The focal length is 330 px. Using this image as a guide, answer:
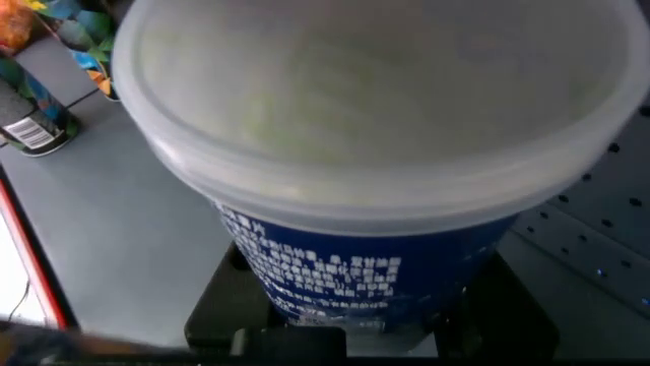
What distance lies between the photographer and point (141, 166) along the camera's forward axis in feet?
1.061

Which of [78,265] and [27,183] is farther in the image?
[27,183]

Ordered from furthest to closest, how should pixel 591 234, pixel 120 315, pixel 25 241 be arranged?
pixel 25 241, pixel 120 315, pixel 591 234

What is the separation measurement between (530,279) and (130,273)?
0.292 metres

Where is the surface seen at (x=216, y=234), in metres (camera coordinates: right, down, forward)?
(-0.086, 0.042, 0.271)

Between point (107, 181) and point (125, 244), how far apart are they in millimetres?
79

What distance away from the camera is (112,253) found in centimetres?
27.2

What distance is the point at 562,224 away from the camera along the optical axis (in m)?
0.205

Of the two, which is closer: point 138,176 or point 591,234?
point 591,234

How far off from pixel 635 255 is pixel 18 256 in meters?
0.448

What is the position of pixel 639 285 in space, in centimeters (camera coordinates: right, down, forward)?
(18.4, 5.9, 19.2)

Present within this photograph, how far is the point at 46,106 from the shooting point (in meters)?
0.343

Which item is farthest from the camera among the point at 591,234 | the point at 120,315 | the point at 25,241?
the point at 25,241

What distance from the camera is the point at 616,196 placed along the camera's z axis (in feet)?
0.554

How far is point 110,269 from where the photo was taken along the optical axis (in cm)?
26.3

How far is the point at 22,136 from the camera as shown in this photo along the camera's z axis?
33.6 centimetres

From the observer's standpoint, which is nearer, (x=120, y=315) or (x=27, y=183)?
(x=120, y=315)

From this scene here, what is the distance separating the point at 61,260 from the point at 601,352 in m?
0.391

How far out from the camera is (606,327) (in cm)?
20.2

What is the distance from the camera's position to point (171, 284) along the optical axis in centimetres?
25.1

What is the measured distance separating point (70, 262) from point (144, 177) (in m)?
0.091

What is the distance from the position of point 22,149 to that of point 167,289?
0.822 ft

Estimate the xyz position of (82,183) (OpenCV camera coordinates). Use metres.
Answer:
(-0.230, 0.000, 0.319)
